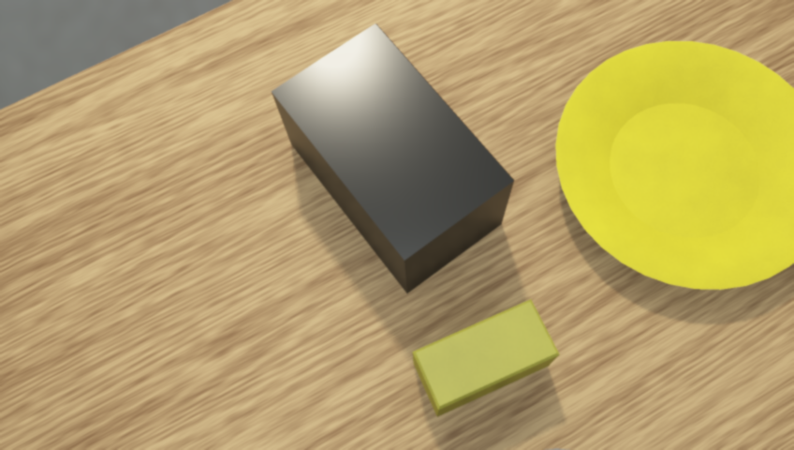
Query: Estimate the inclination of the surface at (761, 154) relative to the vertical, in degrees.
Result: 61
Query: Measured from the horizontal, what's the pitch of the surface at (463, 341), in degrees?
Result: 0
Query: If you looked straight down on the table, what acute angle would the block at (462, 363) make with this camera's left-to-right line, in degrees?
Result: 24
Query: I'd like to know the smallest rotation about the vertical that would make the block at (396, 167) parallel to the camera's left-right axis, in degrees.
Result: 53
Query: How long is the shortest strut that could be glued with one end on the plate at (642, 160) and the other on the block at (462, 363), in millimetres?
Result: 51
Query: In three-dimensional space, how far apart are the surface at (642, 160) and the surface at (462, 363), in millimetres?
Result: 160
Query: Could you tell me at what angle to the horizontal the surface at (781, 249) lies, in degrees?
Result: 24
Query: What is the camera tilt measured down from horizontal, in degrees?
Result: 70
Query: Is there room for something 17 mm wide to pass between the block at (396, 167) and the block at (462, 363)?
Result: yes
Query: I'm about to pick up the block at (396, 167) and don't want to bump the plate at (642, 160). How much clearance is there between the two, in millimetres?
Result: 33
